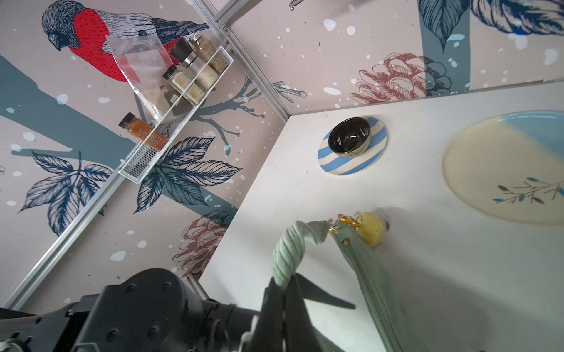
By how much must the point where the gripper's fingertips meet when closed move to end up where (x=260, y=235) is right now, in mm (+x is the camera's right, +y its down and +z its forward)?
(-72, 129, 523)

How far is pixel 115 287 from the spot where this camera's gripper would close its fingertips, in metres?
0.15

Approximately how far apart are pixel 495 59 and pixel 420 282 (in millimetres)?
470

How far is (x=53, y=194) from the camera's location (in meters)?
0.49

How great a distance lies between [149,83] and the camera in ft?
1.70

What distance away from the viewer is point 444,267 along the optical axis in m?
0.33

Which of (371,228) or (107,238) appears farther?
(107,238)

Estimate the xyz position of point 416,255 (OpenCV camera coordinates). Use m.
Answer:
(0.243, 0.139, 0.361)

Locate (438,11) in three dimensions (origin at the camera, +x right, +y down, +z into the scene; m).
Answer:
(0.330, -0.322, 0.418)

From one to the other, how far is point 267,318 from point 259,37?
0.78 m

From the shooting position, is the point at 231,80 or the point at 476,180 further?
the point at 231,80

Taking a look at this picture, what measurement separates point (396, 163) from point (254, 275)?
46.1 cm

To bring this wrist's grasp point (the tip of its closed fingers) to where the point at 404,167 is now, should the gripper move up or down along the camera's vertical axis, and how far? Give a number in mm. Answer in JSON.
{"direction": "up", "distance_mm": 65}

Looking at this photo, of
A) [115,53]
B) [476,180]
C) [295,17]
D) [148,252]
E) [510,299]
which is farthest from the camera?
[148,252]

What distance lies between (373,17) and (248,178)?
643mm

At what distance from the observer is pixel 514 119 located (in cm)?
37.0

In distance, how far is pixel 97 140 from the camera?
530 mm

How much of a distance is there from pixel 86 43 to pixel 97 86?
9.4cm

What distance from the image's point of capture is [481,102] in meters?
0.43

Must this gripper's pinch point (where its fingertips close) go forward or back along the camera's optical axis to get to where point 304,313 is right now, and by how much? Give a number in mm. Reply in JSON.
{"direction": "back", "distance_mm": 25}

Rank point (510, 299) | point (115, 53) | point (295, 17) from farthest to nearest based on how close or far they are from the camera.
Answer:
point (295, 17)
point (115, 53)
point (510, 299)

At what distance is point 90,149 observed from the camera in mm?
524

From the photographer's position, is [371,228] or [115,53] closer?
[371,228]

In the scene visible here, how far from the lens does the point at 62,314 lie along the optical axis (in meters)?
0.21

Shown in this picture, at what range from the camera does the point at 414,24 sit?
45.6cm

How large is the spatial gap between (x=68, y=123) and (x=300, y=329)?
710mm

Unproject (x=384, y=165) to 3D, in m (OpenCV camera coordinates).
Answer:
(0.252, -0.020, 0.490)
